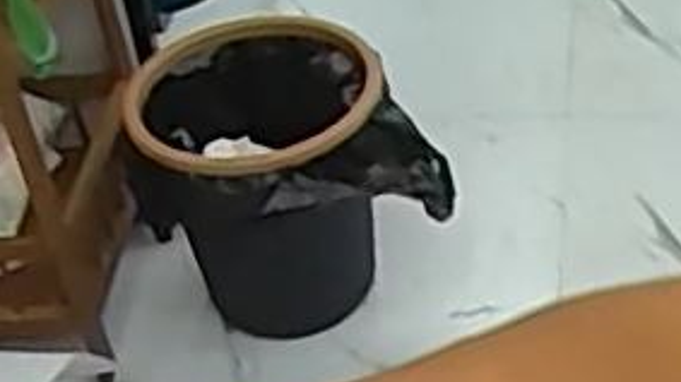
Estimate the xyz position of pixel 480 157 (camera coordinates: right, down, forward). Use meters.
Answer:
(0.174, -0.042, 1.673)

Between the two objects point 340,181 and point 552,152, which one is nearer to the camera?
point 340,181

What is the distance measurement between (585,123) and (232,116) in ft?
1.76

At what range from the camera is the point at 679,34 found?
1804 millimetres

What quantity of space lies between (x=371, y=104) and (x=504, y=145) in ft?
1.36

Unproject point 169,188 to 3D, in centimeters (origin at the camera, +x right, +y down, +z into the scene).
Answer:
(-15.5, -0.2, 126.1)

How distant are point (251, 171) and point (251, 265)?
0.596ft

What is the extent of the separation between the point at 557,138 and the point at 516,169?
67mm

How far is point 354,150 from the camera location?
4.269ft

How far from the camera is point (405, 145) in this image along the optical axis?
133.8 centimetres

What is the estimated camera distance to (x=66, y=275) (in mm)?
1387

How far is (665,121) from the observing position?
1.68 metres

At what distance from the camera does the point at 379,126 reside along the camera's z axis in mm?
1314

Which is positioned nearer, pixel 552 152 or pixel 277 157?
pixel 277 157

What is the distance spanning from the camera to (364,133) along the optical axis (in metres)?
1.30

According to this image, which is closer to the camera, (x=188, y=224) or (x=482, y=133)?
(x=188, y=224)

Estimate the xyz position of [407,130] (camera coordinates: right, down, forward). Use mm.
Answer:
(69, -61, 1367)

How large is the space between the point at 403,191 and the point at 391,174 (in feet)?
0.07

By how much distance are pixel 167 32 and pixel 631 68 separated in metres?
0.65

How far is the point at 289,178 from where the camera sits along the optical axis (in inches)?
49.96

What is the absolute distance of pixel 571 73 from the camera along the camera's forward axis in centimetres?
184.4
